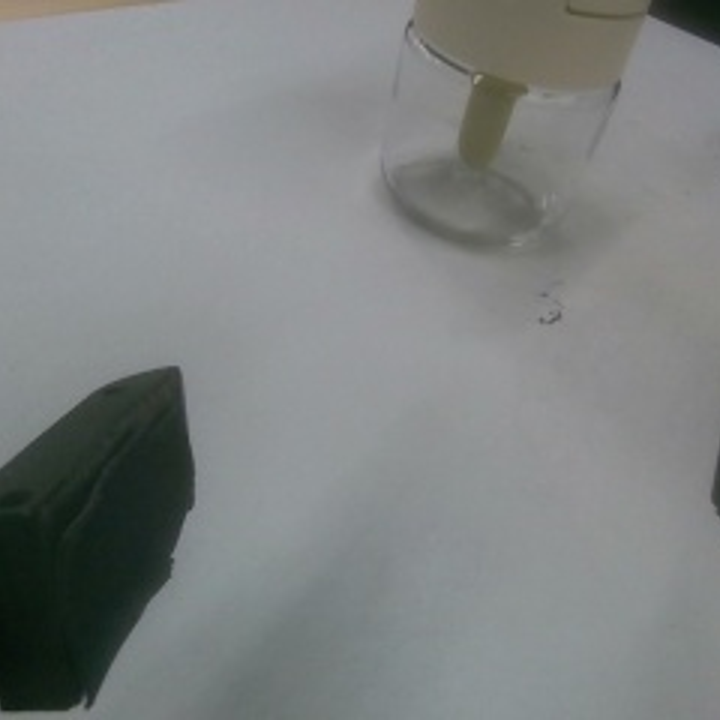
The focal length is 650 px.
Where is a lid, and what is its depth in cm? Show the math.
Position in the image: (547, 43)
Edge pixels: (430, 45), (631, 45)
Apparent size = 631 − 430 = 201 px
Real size ≈ 6.8 cm
Depth = focal length × real size ÷ apparent size = 650 × 6.8 ÷ 201 = 22.0 cm
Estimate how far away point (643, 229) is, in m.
0.309
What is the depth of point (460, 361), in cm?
22.3
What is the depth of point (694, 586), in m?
0.179
